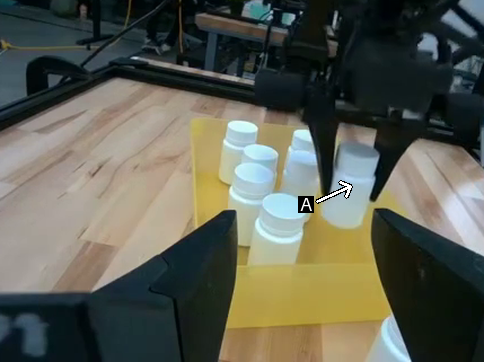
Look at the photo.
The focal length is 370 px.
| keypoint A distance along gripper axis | 19.1 cm. |
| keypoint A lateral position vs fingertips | Right: 5.3 cm. |
